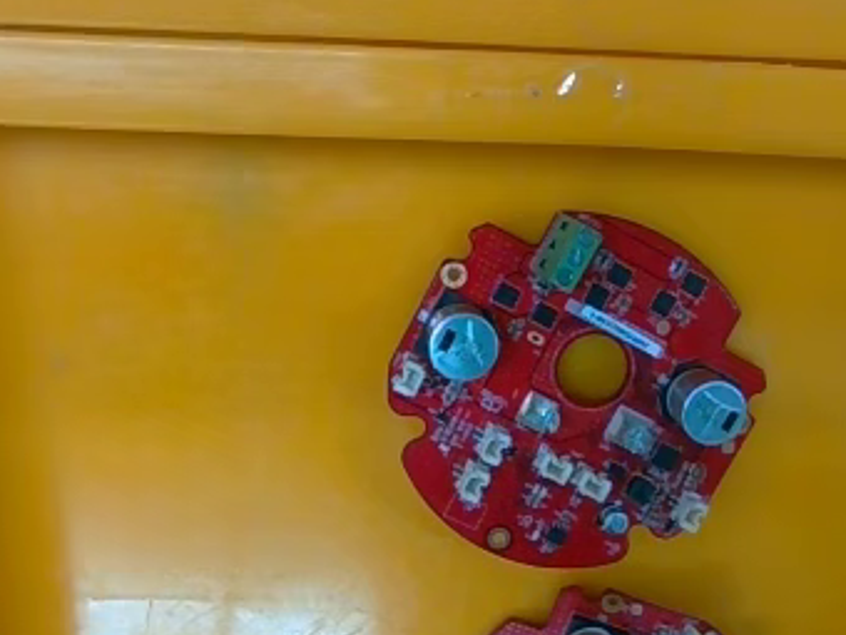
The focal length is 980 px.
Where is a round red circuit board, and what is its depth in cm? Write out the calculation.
Position in the image: (508, 454)
Endpoints: (489, 549), (655, 231)
Apparent size = √((655 - 489)² + (549 - 231)²) = 359 px
True size ≈ 9.1 cm
Depth = focal length × true size / apparent size = 980 × 9.1 / 359 = 24.8 cm
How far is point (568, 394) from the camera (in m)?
0.251
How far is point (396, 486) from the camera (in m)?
0.263
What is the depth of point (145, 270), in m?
0.237
